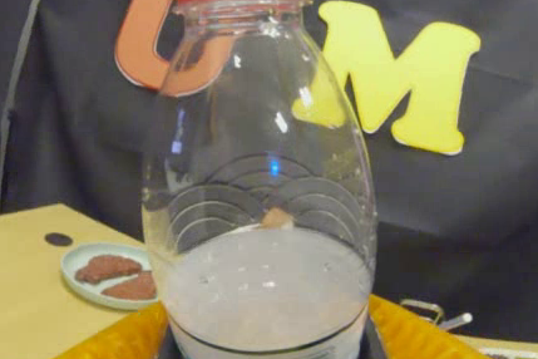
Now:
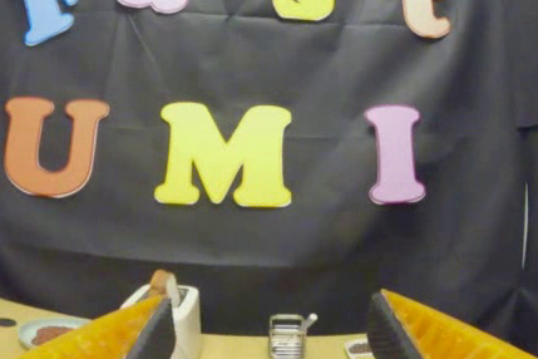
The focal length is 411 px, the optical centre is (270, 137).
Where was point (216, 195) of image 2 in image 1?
[370, 122]
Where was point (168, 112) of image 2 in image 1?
[328, 10]
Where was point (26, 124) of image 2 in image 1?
[151, 5]
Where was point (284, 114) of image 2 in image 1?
[471, 39]
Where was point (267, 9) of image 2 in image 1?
out of view
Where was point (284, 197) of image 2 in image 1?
[454, 143]
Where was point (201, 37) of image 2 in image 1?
out of view
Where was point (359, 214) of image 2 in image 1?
[537, 185]
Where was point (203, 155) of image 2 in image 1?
[363, 69]
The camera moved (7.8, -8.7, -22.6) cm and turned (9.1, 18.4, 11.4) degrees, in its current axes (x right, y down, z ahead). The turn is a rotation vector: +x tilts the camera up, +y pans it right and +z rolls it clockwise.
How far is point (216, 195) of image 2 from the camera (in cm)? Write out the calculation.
In image 1: (370, 122)
Lens distortion: too large to triangulate
Estimated depth ~ 102.6 cm
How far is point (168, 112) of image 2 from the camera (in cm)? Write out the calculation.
In image 1: (328, 10)
Lens distortion: too large to triangulate
Estimated depth ~ 108.7 cm
